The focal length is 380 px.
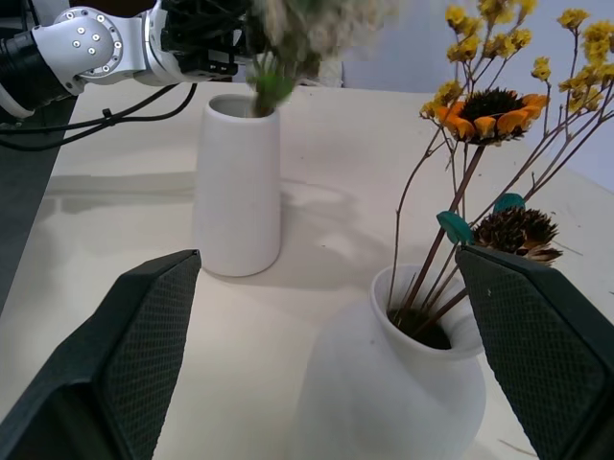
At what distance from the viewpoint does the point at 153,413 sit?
7.0 centimetres

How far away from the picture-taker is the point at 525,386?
7.3cm

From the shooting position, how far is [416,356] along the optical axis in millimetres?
143

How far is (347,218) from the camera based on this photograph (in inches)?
16.62

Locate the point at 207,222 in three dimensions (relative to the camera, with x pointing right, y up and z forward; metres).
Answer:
(-0.074, 0.005, 0.297)

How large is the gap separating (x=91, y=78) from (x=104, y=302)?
316mm

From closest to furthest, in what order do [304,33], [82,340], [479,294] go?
1. [82,340]
2. [479,294]
3. [304,33]

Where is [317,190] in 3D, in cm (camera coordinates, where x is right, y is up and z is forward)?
(1.8, 4.7, 45.6)

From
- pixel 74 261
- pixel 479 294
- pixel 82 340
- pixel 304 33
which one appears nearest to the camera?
pixel 82 340

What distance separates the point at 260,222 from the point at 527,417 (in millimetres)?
247

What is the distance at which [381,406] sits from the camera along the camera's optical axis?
15.2 cm

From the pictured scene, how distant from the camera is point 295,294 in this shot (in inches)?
12.73

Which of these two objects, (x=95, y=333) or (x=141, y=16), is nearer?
(x=95, y=333)

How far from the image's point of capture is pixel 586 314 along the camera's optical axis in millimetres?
64

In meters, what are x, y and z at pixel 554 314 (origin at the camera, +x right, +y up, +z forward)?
(0.044, -0.015, 0.065)

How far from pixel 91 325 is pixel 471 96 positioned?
0.491ft

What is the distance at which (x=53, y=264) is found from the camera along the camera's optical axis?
1.009 ft

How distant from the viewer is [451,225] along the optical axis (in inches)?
5.47

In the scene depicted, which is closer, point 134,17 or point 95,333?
point 95,333

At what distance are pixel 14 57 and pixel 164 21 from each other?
0.402 feet

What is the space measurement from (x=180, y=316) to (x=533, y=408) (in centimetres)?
7.4

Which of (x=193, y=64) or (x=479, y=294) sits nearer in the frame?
(x=479, y=294)

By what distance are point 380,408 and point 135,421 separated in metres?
0.11
